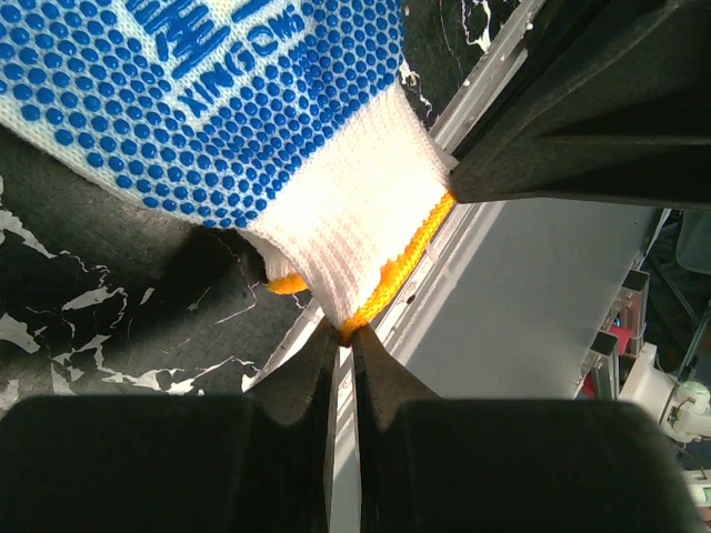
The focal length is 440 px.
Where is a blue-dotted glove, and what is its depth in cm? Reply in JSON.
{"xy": [191, 106], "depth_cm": 10.5}
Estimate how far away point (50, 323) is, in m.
0.121
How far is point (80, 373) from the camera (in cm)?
13.2
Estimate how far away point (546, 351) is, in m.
0.467
